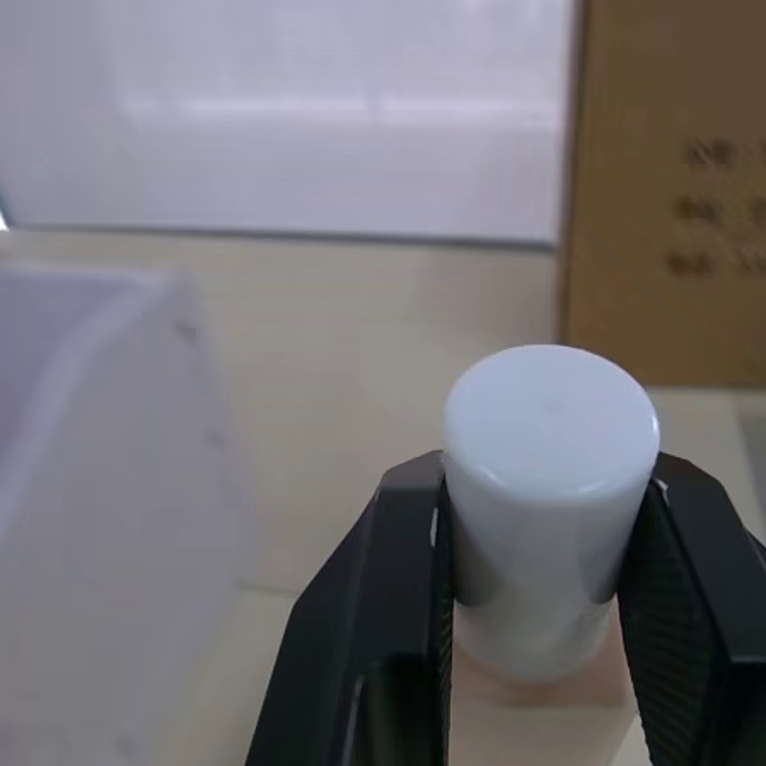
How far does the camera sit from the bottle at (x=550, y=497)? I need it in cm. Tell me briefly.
Measured from the camera, the bottle at (x=550, y=497) is 6.9 centimetres away.
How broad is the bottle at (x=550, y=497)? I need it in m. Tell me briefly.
To grasp the bottle at (x=550, y=497), the gripper must open about 0.021 metres.
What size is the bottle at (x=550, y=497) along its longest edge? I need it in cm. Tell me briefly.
Measured along its longest side, the bottle at (x=550, y=497) is about 4.7 centimetres.
